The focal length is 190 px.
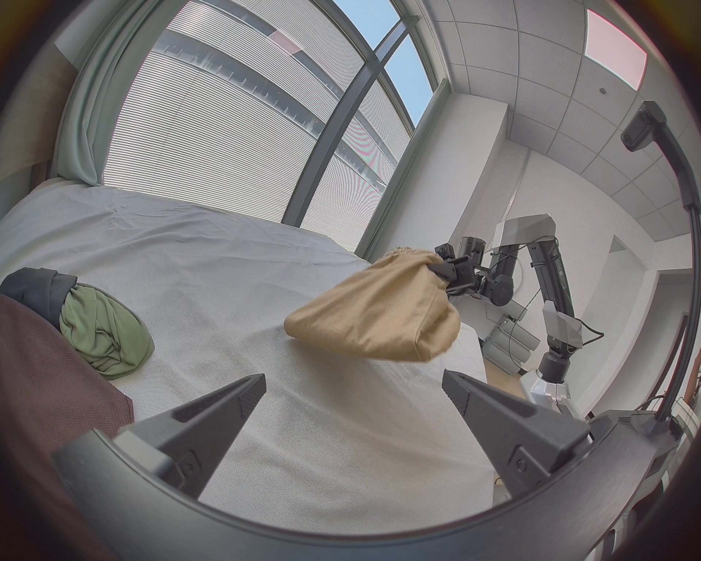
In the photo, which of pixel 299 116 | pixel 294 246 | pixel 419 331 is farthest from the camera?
pixel 299 116

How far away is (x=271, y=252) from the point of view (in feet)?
2.16

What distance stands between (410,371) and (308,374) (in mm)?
241

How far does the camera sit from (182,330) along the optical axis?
0.21 m

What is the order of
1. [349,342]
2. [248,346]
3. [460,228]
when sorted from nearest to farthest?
1. [349,342]
2. [248,346]
3. [460,228]

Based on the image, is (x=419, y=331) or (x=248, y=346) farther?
(x=248, y=346)

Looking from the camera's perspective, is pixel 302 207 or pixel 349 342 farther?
pixel 302 207

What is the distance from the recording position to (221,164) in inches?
34.28

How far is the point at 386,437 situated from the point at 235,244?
0.66 meters

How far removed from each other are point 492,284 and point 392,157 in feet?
6.73

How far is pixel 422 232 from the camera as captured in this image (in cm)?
200.2

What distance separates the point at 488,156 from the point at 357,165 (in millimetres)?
1529

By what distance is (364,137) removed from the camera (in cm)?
146.0

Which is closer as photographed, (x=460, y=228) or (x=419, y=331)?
(x=419, y=331)

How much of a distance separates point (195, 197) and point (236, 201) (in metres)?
0.28

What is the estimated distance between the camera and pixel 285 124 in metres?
1.01

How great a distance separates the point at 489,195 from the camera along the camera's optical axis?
215.8cm

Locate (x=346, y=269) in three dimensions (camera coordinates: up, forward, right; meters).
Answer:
(0.056, 0.938, -0.019)

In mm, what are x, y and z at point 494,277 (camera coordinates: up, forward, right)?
(7, 356, 318)

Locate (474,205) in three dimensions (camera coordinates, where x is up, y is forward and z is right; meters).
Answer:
(0.985, 2.080, 1.613)

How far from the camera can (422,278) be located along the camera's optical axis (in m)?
0.24

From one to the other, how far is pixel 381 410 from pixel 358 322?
0.557 feet

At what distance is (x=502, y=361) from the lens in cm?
178.6
